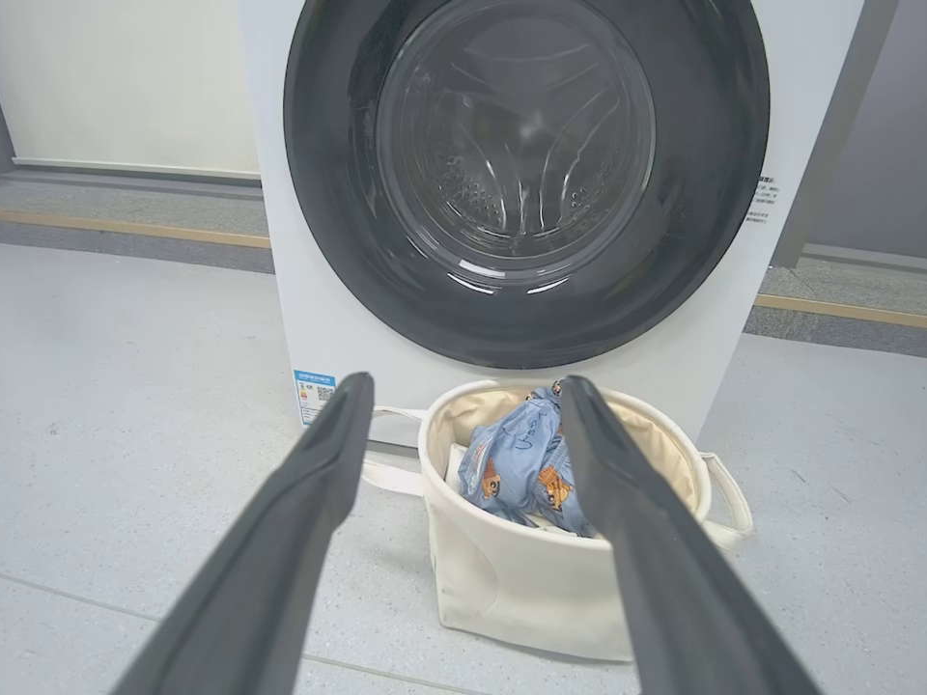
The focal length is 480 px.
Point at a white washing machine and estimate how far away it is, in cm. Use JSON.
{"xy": [534, 155], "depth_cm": 53.1}
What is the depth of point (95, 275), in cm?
134.5
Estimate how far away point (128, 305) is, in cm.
121.3
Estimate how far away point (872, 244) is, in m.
1.380
